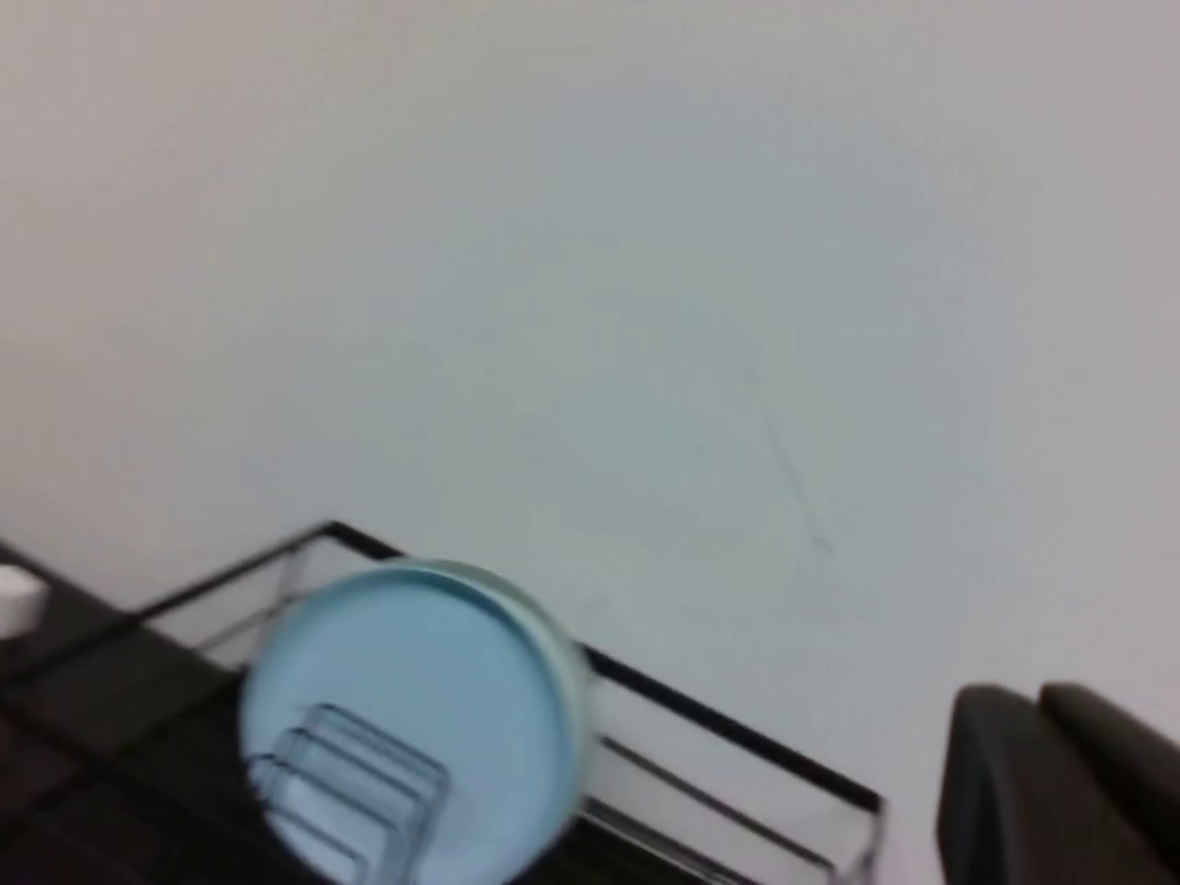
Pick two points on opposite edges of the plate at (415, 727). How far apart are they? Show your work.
True size ≈ 20.6 cm
Opposite edges: (240, 722), (587, 722)
Size in pixels = 587 - 240 = 347 px
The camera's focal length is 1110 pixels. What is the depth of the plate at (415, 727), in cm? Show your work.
Depth = focal length · true size / size in pixels = 1110 · 20.6 / 347 = 65.9 cm
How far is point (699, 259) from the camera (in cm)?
66.8
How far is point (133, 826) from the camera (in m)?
0.612
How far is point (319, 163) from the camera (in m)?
0.735
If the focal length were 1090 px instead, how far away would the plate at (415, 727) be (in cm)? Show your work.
Depth = focal length · true size / size in pixels = 1090 · 20.6 / 347 = 64.7 cm
